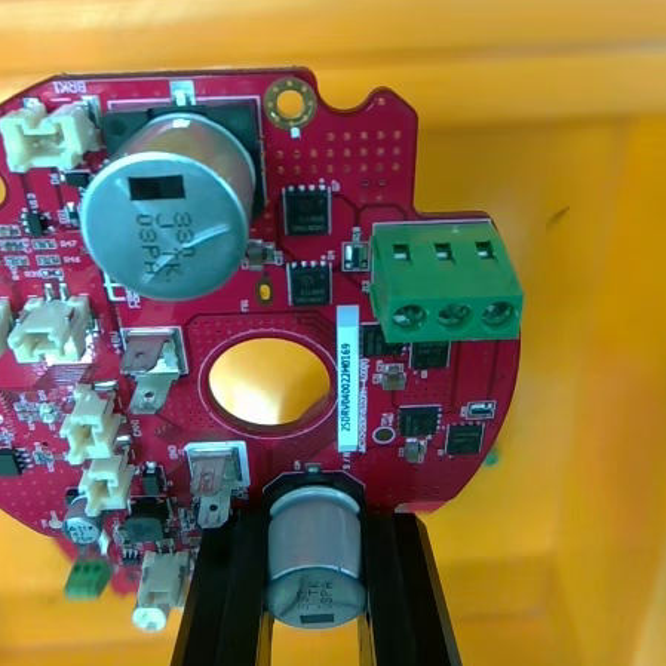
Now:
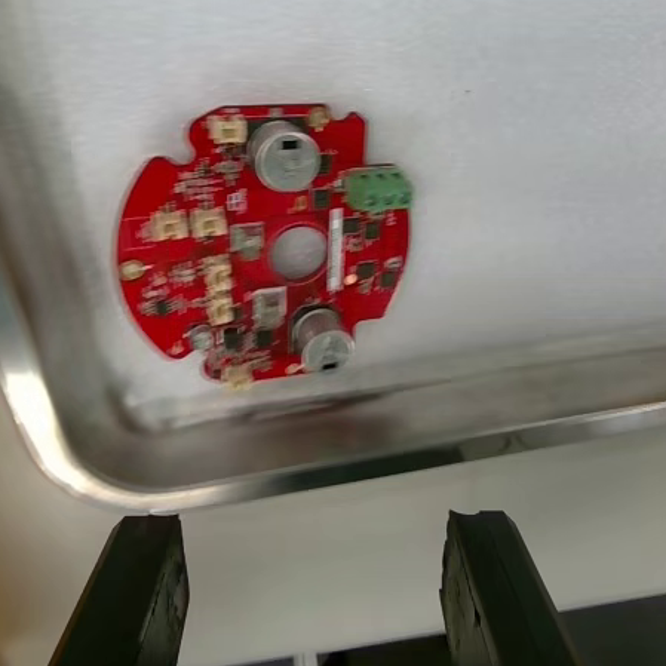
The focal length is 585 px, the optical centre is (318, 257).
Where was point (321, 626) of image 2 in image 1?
out of view
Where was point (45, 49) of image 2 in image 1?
out of view
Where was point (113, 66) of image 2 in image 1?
out of view
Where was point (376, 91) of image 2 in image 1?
out of view
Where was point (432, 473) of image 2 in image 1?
out of view
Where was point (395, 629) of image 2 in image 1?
out of view
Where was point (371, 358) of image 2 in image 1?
out of view
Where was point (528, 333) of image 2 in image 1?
out of view
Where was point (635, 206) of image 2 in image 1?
out of view
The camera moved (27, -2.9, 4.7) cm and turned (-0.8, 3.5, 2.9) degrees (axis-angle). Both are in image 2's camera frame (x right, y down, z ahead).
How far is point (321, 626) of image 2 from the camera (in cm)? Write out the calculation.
Same point in image 1: out of view, so can't triangulate
Depth by eye ≈ 28.2 cm
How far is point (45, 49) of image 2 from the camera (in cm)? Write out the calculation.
Same point in image 1: out of view, so can't triangulate
Depth by eye ≈ 15.5 cm
